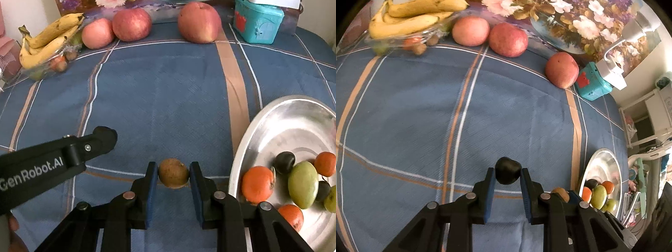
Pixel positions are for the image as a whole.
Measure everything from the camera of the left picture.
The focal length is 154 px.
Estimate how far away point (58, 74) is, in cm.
26.0
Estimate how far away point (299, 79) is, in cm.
18.9
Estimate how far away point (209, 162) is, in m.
0.16
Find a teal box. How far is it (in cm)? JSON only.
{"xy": [258, 22], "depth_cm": 19.0}
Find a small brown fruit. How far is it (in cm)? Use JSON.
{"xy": [173, 173], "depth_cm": 12.0}
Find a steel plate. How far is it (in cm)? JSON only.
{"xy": [298, 130], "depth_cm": 15.7}
